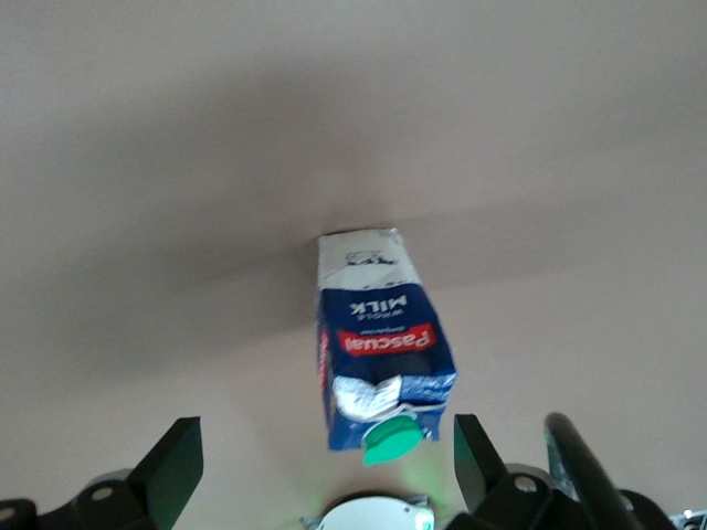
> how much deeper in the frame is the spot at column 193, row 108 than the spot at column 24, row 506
0.234 m.
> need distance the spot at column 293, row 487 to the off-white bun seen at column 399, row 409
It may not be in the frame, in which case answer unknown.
unknown
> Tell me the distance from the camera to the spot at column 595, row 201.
0.394 m.
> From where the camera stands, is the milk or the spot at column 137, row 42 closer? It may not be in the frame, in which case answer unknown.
The milk.
